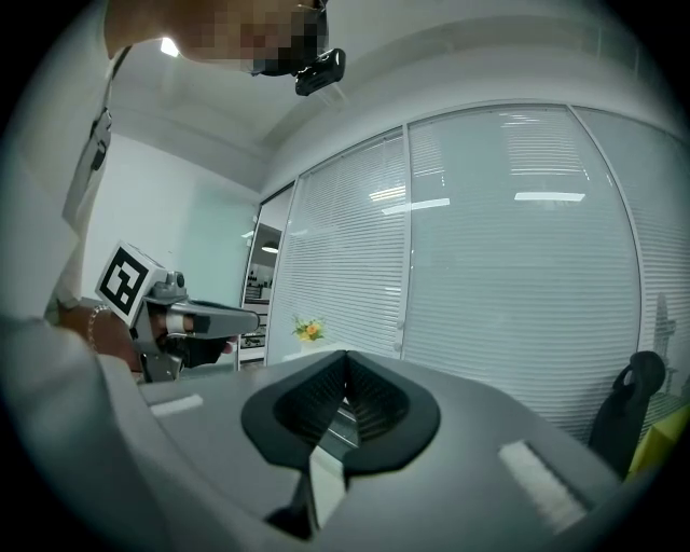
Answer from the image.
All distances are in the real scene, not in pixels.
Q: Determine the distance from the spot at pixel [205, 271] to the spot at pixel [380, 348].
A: About 2035 millimetres.
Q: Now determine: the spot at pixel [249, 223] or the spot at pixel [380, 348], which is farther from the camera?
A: The spot at pixel [249, 223].
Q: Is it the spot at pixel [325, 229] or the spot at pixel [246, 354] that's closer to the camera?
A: The spot at pixel [325, 229].
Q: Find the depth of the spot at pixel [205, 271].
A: About 1563 millimetres.
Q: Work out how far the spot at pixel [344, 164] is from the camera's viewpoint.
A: About 1099 millimetres.
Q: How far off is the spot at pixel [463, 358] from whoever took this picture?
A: About 468 millimetres.
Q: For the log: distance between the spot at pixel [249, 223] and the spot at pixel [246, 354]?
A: About 1807 millimetres.
